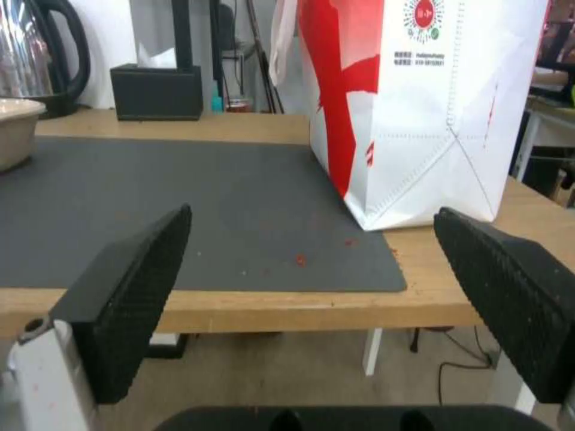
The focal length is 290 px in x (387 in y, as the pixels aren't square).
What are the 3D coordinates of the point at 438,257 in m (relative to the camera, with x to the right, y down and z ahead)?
(0.155, 0.031, 0.297)

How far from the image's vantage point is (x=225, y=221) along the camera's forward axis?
0.339 meters

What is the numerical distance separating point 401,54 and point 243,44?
203.3cm

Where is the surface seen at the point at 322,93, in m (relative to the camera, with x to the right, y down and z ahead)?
(0.044, -0.117, 0.365)

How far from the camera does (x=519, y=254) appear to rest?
0.270ft

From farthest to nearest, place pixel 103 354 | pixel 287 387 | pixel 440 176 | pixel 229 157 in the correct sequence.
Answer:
1. pixel 287 387
2. pixel 229 157
3. pixel 440 176
4. pixel 103 354

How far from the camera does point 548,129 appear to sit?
1292mm

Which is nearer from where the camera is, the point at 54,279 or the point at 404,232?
the point at 54,279

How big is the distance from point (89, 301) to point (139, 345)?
18 millimetres

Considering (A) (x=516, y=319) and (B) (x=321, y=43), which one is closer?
(A) (x=516, y=319)

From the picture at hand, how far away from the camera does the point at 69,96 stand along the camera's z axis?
0.737 m

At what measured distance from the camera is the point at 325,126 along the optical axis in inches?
14.81

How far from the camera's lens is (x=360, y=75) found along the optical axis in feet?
1.015

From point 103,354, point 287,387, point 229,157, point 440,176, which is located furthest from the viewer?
point 287,387

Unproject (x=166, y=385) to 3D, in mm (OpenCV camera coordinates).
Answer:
(-475, 497, 1137)

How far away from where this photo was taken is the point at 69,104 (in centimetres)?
73.3

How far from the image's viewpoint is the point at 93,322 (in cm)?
6.4

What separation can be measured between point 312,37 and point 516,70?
0.228 m

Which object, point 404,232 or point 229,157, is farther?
point 229,157

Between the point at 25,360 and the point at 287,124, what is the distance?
27.19 inches

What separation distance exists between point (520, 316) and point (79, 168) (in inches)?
21.18

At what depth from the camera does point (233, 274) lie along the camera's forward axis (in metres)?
0.264

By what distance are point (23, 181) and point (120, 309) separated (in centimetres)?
47.3
